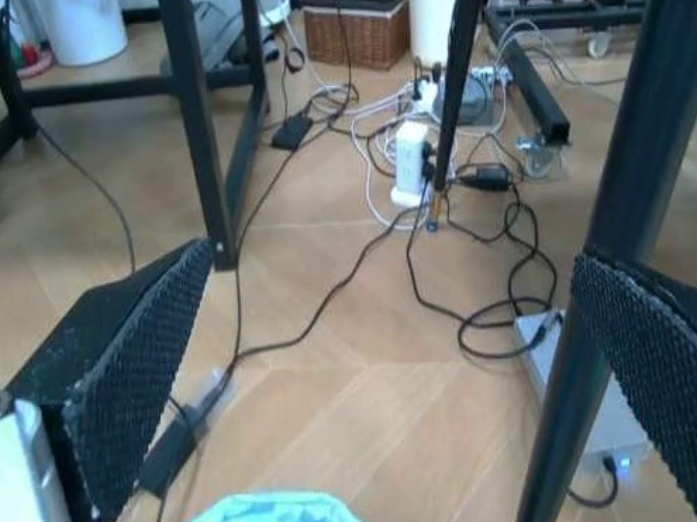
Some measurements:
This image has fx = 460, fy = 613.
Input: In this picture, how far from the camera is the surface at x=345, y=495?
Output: 75.8 cm
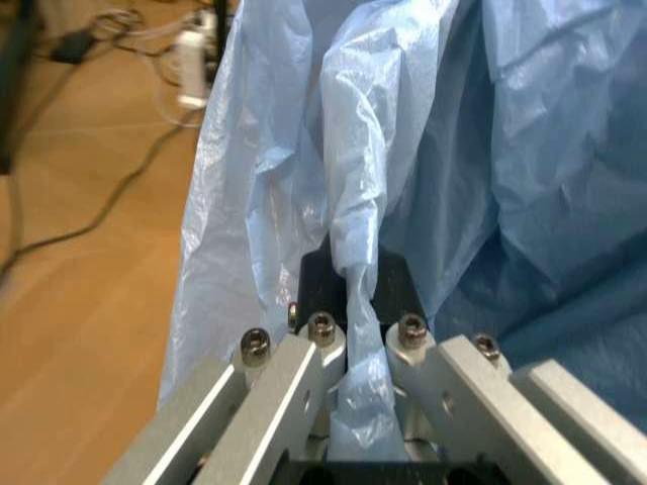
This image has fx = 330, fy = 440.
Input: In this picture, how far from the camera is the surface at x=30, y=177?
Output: 78.3 cm
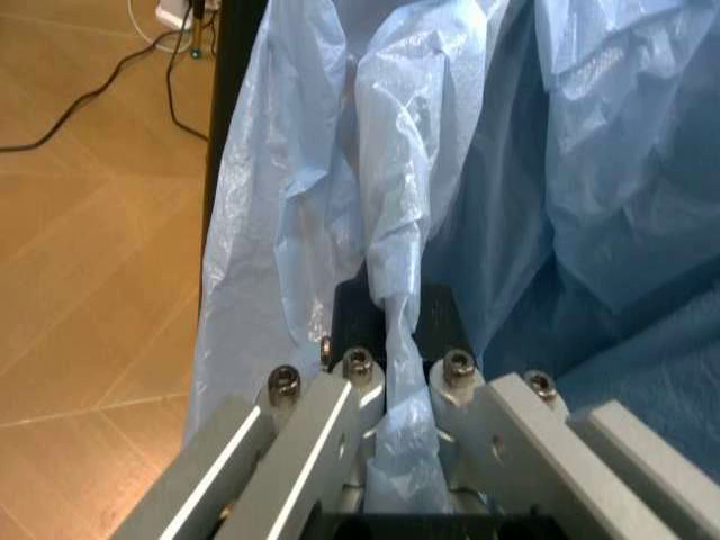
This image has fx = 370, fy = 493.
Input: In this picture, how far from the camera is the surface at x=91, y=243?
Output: 71.5 cm
